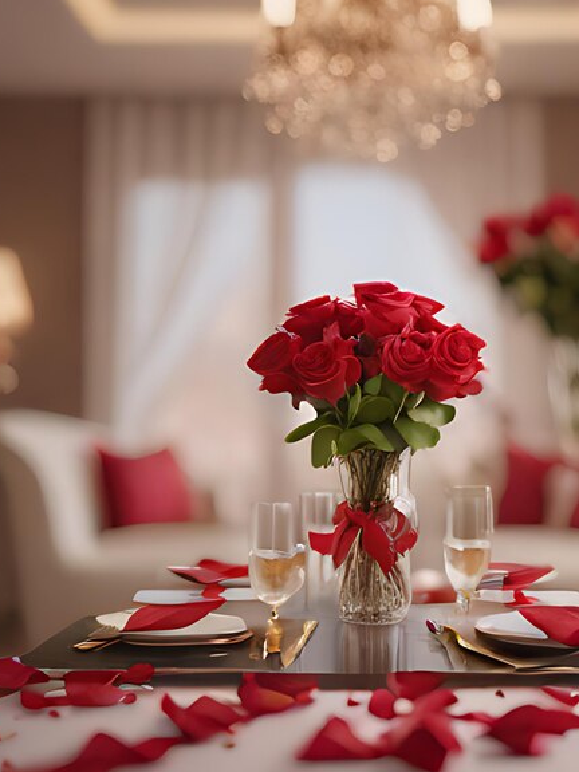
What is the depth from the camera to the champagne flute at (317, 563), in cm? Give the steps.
Edge pixels: (318, 491), (320, 605)
True size parallel to the image plane: about 20.8 cm
Size in the image = sqrt((320 - 318)^2 + (605 - 491)^2) = 114 px
Focal length: about 970 px
Distance from the camera = focal length * true size / size in the image = 970 * 20.8 / 114 = 177.0 cm
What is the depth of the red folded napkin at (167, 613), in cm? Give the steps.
Edge pixels: (130, 616), (219, 607)
True size parallel to the image plane: about 12.6 cm
Size in the image = sqrt((219 - 130)^2 + (616 - 607)^2) = 89 px
Distance from the camera = focal length * true size / size in the image = 970 * 12.6 / 89 = 137.3 cm
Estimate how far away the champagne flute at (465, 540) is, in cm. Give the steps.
Edge pixels: (477, 485), (464, 611)
True size parallel to the image plane: about 20.1 cm
Size in the image = sqrt((477 - 464)^2 + (611 - 485)^2) = 127 px
Distance from the camera = focal length * true size / size in the image = 970 * 20.1 / 127 = 153.5 cm
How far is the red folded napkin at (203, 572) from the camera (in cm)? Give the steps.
Edge pixels: (167, 570), (248, 574)
True size parallel to the image plane: about 15.0 cm
Size in the image = sqrt((248 - 167)^2 + (574 - 570)^2) = 81 px
Distance from the camera = focal length * true size / size in the image = 970 * 15.0 / 81 = 179.6 cm
